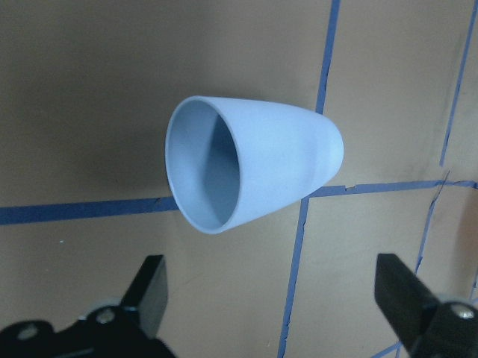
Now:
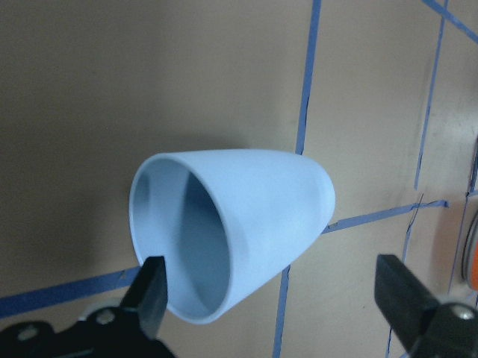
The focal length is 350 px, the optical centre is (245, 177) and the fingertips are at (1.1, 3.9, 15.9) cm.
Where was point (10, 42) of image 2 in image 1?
out of view
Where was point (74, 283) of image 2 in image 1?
[120, 202]
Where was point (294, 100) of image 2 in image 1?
[315, 67]
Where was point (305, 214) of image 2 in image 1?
[310, 163]
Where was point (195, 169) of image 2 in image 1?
[221, 111]
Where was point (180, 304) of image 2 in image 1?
[200, 221]
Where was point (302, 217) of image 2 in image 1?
[306, 165]
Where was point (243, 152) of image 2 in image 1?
[264, 103]
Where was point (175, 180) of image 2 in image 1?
[205, 121]
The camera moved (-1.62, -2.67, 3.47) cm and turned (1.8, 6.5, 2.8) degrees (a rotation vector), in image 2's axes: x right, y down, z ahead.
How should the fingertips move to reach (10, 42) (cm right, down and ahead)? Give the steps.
Match in image 1: out of view, so can't triangulate
Depth by eye ≈ 14.1 cm
Right of the camera = (x - centre x) × depth / focal length = (10 - 245) × 14.1 / 350 = -9.5 cm
Down from the camera = (y - centre y) × depth / focal length = (42 - 177) × 14.1 / 350 = -5.4 cm
Offset = (right, down, depth) - fingertips = (-9.5, -5.4, 14.1) - (1.1, 3.9, 15.9) = (-10.6, -9.3, -1.8) cm
Between the fingers? no
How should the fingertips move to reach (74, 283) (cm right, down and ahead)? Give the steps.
Match in image 1: (120, 202)
Lens distortion: small
With the camera's turn undone = (120, 202) rotated by (-1.8, -6.5, -2.8) degrees = (74, 222)
Disparity in y = 222 - 283 = -61 px
Pixels from centre = 222 - 177 = 45 px
Depth = (focal length × move down - pixels from centre × move ahead) / disparity = (350 × (-2.67) - 45 × 3.47) / (-61) = (-934.5 - 156.15) / (-61) = -1090.65 / (-61) = 17.9 cm
Right of the camera = (x - centre x) × depth / focal length = (74 - 245) × 17.9 / 350 = -8.7 cm
Down from the camera = (y - centre y) × depth / focal length = (283 - 177) × 17.9 / 350 = 5.4 cm
Offset = (right, down, depth) - fingertips = (-8.7, 5.4, 17.9) - (1.1, 3.9, 15.9) = (-9.8, 1.5, 2.0) cm
Between the fingers? no
